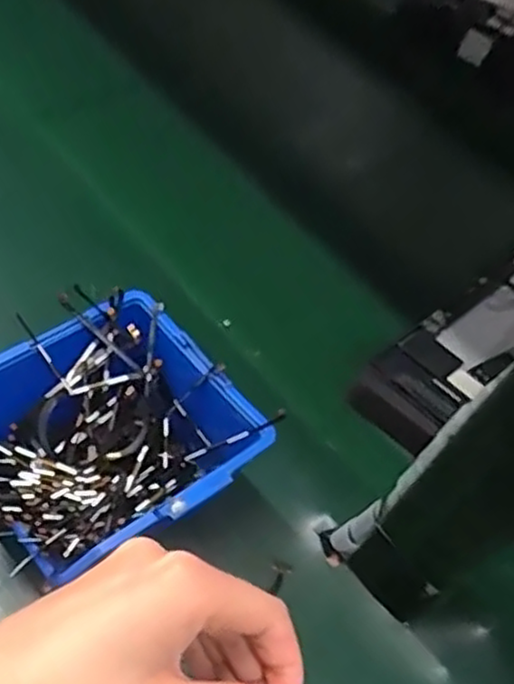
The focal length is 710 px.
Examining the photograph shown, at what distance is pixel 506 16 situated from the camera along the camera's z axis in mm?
708

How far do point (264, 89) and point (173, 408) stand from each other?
59.0 cm

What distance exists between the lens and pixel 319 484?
399mm

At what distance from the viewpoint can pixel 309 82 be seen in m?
0.864

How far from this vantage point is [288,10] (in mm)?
837

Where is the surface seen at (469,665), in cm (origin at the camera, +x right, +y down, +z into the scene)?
(10.4, 15.9, 33.6)

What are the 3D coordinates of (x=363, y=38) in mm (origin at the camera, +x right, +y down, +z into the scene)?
(95, -283, 826)

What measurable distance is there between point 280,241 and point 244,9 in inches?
9.53

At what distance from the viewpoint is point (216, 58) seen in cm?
86.0

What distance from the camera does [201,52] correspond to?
85.7 cm

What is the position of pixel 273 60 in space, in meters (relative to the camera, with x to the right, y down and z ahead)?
(0.008, -0.281, 0.858)

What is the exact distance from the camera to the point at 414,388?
0.430 meters

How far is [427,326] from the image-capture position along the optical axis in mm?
464

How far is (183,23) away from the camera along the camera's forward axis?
2.775 feet
